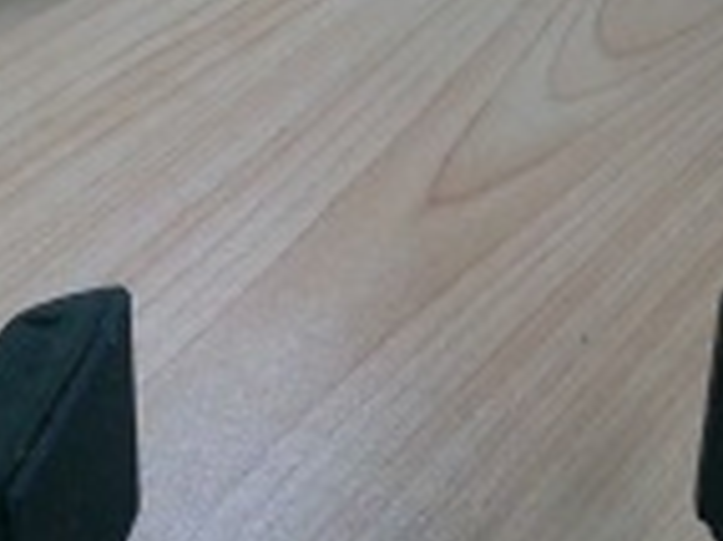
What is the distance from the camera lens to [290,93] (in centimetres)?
18.0

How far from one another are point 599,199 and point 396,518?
0.200 ft

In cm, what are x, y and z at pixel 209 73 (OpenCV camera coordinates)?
(-2.5, -3.3, 18.3)

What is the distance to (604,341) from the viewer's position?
0.493 feet

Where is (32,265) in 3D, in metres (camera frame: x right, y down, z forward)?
(-0.048, -0.001, 0.157)

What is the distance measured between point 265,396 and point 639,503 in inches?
1.93

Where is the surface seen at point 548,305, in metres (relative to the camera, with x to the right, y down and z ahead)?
(0.026, 0.005, 0.154)

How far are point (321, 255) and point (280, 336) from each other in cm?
1.5

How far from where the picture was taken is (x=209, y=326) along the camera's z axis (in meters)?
0.151

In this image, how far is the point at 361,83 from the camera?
7.16 inches

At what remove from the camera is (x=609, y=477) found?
0.137 metres

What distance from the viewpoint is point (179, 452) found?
0.139 meters

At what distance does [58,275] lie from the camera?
0.156m

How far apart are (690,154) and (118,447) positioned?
0.115 metres

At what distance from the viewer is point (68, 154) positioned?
0.561ft

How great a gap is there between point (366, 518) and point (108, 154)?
0.073 metres

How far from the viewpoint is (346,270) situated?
0.157 metres

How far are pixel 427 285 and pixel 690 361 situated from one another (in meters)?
0.037
